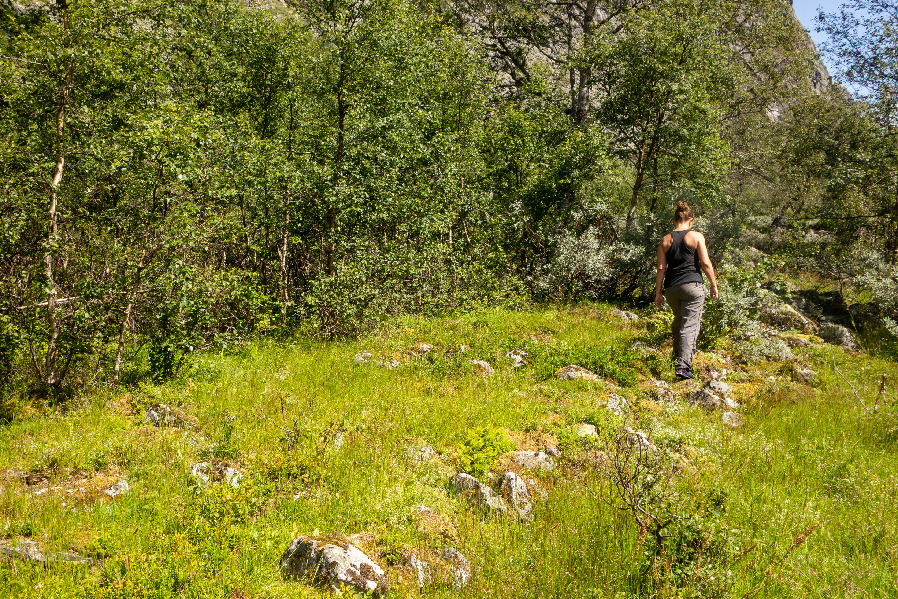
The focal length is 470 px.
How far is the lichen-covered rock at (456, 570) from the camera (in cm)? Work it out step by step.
Edges: (447, 546), (464, 586)
True size ~ 32.2 cm
Size in pixels = sqrt((464 - 447)**2 + (586 - 546)**2) = 43 px
Depth = focal length * true size / size in pixels = 470 * 32.2 / 43 = 352.0 cm
